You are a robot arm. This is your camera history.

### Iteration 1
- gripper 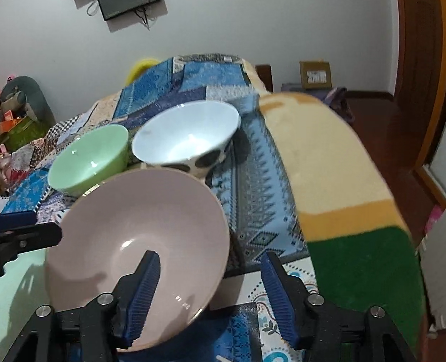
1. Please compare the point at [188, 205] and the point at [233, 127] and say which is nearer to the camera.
the point at [188, 205]

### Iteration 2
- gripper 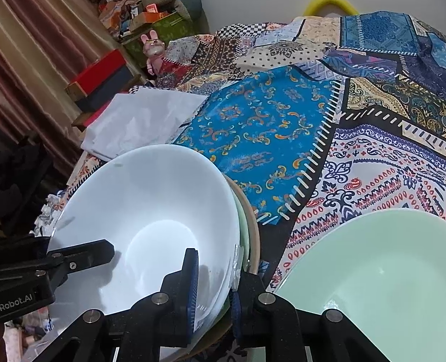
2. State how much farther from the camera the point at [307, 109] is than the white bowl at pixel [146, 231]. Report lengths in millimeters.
~97 mm
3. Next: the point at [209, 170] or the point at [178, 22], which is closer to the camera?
the point at [209, 170]
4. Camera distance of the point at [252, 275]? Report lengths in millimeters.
~93 mm
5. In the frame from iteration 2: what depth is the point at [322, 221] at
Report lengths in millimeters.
~161 mm

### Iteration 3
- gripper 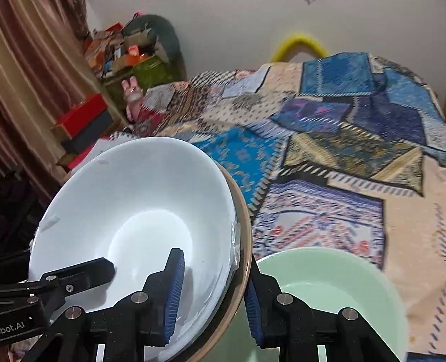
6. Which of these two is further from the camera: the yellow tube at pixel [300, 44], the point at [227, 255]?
the yellow tube at pixel [300, 44]
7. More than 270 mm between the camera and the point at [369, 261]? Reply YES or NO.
NO
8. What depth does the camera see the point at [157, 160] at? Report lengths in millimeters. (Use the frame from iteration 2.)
~148 mm
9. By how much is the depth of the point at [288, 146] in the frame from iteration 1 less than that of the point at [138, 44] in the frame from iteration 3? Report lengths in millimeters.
1114 mm
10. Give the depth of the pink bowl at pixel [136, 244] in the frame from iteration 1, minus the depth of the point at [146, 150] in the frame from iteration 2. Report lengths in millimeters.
53 mm
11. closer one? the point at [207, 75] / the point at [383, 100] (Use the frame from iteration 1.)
the point at [207, 75]
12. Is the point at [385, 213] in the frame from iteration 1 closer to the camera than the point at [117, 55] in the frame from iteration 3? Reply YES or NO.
YES
